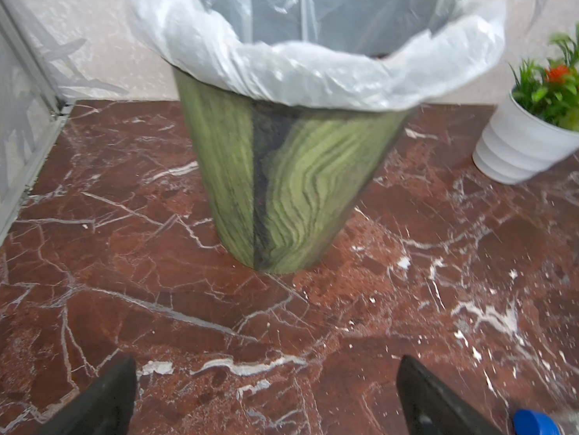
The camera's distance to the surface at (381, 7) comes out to 26.8cm.
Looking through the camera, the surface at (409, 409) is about 8.9cm away.
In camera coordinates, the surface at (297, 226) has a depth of 25.2cm.
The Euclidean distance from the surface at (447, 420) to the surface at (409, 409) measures 2.0cm.
